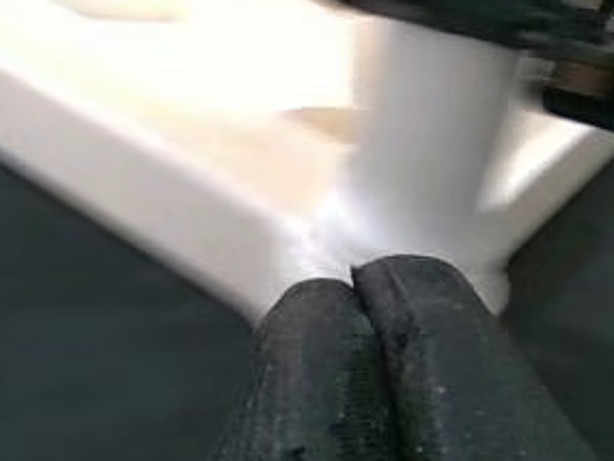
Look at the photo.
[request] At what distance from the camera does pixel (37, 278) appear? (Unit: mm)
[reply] About 242 mm.
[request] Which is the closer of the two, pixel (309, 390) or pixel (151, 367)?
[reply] Pixel (309, 390).
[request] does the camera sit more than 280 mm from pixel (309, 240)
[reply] No.
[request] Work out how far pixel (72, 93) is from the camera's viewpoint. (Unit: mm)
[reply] About 265 mm.
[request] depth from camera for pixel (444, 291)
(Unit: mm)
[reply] About 84 mm.
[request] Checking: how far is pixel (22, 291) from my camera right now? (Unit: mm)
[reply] About 236 mm.
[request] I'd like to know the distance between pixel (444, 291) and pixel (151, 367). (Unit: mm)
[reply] About 147 mm.
